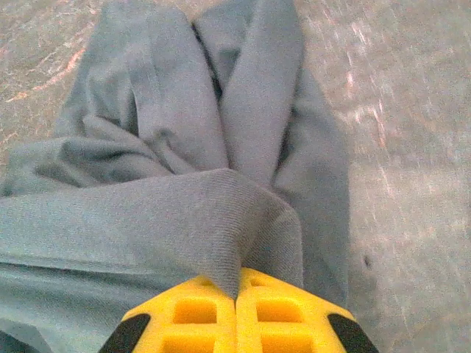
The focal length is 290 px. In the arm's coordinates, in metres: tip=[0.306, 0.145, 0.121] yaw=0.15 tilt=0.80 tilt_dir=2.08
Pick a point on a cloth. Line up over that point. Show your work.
Cloth: at (193, 161)
Spot straight below the gripper: (295, 268)
Offset right in the image ≈ -0.064 m
Offset up in the image ≈ 0.074 m
Image right, in the arm's axes = (cos(yaw), sin(yaw)) = (cos(0.15), sin(0.15)) = (0.989, 0.149)
Image up, in the arm's axes = (-sin(yaw), cos(yaw)) = (-0.149, 0.989)
Move = offset right * image right + offset up * image up = -0.064 * (0.989, 0.149) + 0.074 * (-0.149, 0.989) = (-0.074, 0.064) m
New position = tip + move = (0.306, 0.145) + (-0.074, 0.064) = (0.232, 0.209) m
Length of the move = sqrt((-0.074)^2 + 0.064^2) = 0.098 m
Lined up already (within 0.02 m)? 0.098 >= 0.02, so no
